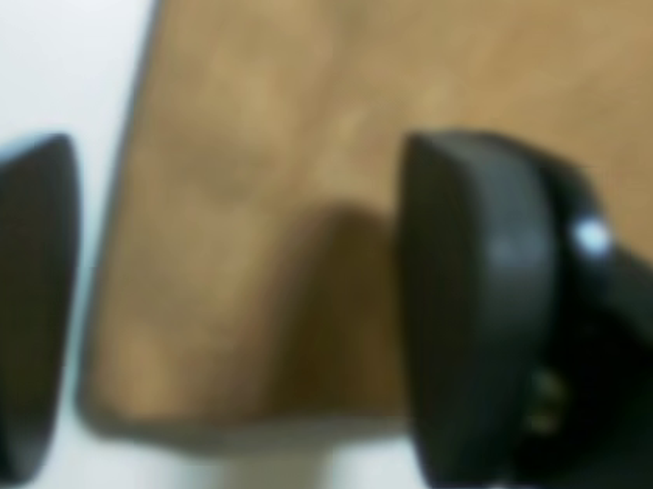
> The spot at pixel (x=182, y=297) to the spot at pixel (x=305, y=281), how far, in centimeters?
roughly 1.9 cm
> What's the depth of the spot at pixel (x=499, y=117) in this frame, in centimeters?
About 14.5 cm.
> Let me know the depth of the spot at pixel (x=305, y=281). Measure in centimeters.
Approximately 13.0 cm.
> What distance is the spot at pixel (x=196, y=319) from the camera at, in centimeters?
It's 12.4 cm away.
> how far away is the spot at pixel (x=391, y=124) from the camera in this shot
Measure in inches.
Approximately 5.4 in.
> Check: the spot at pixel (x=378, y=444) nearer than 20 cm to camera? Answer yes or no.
Yes.
